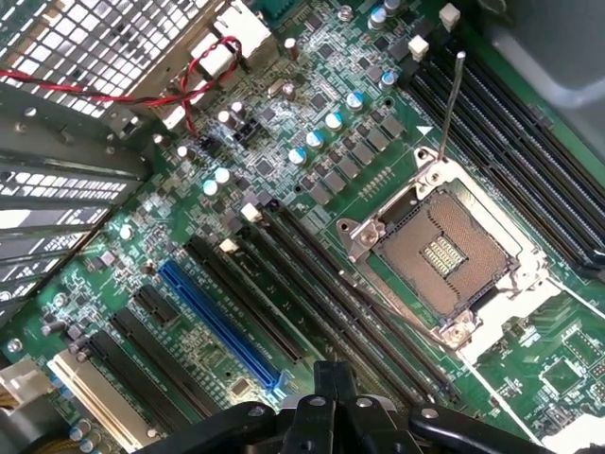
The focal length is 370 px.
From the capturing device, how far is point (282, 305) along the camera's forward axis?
0.209 m

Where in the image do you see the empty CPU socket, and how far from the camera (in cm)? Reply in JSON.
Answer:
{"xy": [440, 250], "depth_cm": 20.1}

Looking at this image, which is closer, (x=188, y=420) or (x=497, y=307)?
(x=497, y=307)

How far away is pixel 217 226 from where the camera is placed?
8.31 inches

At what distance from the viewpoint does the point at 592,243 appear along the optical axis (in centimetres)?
18.9

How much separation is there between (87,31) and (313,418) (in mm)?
147

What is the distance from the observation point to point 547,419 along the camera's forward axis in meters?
0.203

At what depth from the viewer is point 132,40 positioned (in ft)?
0.493

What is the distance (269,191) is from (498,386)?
16.6 cm

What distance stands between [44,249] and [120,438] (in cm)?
11.3

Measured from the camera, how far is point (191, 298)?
204 millimetres

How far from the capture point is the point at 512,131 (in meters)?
0.191

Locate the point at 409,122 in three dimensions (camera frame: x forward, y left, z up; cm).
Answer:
(19.8, -5.8, 5.8)

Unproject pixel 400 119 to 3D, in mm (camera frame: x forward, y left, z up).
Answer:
(199, -53, 60)

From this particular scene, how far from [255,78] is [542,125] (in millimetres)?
152

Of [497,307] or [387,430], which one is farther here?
[497,307]

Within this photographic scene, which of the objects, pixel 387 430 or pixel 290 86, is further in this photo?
pixel 290 86

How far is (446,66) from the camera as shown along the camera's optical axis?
19.0 centimetres
